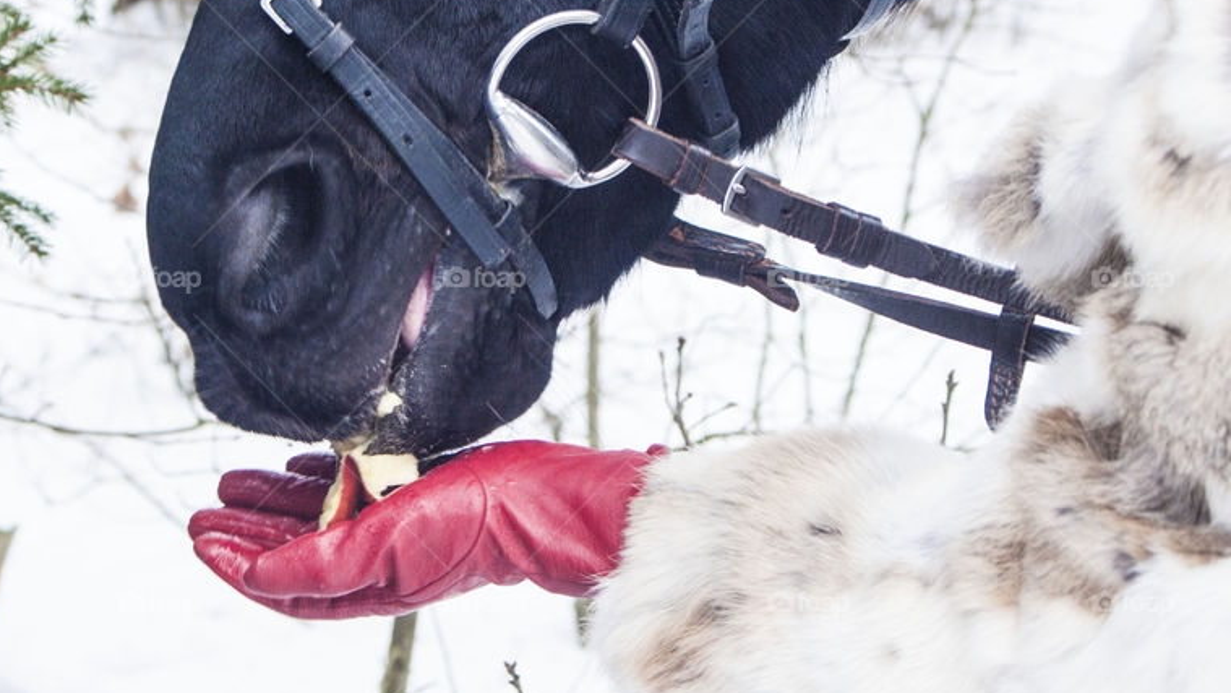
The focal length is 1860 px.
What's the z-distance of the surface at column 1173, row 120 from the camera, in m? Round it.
About 0.61m from the camera.
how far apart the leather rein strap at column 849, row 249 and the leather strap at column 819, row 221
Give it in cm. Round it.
That's roughly 2cm.
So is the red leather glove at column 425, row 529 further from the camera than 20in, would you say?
Yep
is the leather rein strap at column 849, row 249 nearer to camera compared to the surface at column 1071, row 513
Nope
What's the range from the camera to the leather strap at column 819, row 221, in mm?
Approximately 844mm.
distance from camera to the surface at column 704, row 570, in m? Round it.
Roughly 0.67m from the viewpoint.
